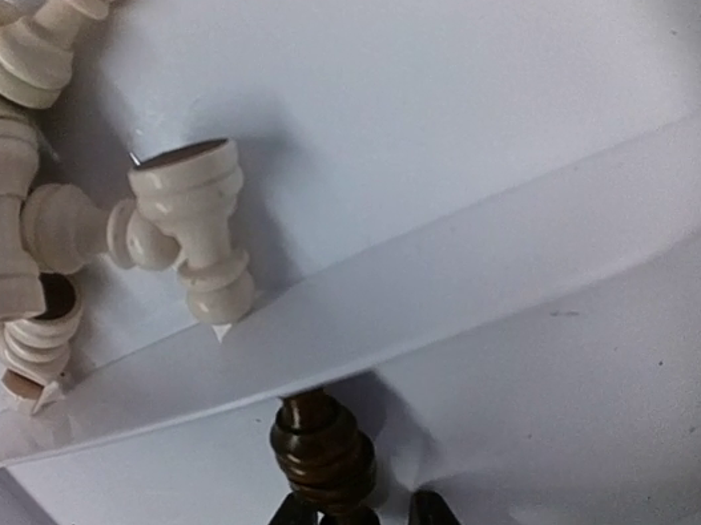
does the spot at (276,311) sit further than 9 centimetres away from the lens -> No.
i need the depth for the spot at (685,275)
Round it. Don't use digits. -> Six centimetres.
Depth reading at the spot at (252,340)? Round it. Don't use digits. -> Six centimetres.
